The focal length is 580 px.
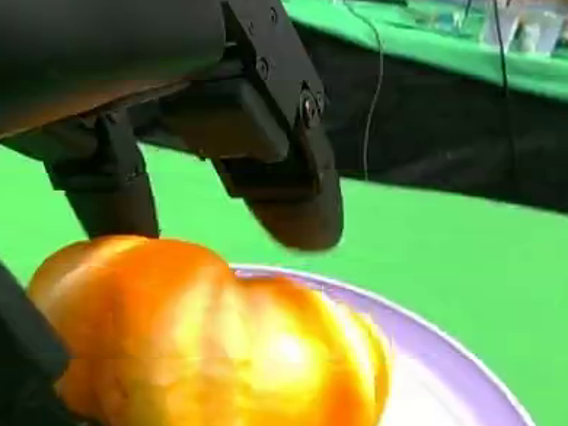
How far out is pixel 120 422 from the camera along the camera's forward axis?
0.109 m

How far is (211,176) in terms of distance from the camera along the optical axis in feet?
1.548

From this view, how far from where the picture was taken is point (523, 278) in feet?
1.297

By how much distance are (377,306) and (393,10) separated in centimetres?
91.1

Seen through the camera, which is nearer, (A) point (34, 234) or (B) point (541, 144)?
(A) point (34, 234)

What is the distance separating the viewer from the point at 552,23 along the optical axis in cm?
88.6

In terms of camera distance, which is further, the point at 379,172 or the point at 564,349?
the point at 379,172

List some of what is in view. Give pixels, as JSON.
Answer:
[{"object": "bread", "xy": [216, 372]}]

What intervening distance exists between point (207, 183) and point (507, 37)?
25.07 inches

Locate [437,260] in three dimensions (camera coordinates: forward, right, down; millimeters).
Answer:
(396, 102, 33)

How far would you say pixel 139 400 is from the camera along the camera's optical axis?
108 mm

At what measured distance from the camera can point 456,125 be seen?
0.911m

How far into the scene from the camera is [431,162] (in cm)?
94.0

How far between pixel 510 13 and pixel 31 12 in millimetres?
929

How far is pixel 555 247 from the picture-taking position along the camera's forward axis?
0.453 meters

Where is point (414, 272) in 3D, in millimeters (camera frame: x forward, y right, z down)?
(376, 83, 39)

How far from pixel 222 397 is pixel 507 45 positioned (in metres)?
0.895
